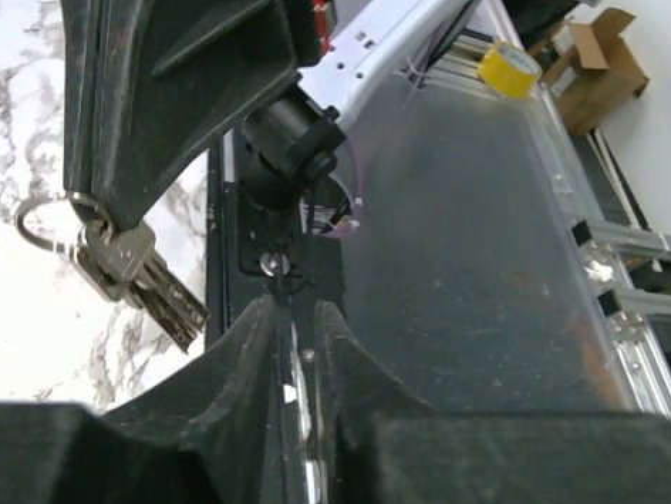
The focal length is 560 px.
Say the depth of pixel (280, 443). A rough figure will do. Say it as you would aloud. forty-eight centimetres
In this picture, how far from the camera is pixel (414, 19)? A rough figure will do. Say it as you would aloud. forty-six centimetres
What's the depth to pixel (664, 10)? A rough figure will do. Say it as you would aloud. two hundred forty-two centimetres
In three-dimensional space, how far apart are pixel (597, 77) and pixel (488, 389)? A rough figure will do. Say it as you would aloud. two hundred twenty-seven centimetres
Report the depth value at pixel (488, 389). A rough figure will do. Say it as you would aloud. sixty centimetres
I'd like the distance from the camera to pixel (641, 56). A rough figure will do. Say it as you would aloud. two hundred fifty-two centimetres
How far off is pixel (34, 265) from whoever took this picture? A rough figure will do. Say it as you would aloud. forty-six centimetres
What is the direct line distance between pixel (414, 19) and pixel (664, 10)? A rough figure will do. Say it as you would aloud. two hundred fifty-three centimetres
